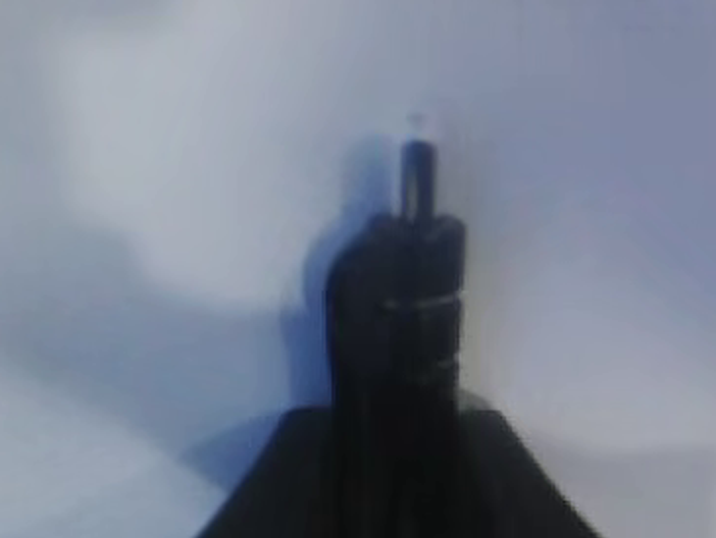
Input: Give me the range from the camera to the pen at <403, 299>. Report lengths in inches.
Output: 4.2 in
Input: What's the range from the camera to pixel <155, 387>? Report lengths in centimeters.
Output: 11.9 cm
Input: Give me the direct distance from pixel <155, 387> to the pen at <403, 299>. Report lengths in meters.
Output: 0.034 m
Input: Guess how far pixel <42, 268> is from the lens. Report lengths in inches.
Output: 4.5 in
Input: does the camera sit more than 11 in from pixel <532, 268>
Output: no
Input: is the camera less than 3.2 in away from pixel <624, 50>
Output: no
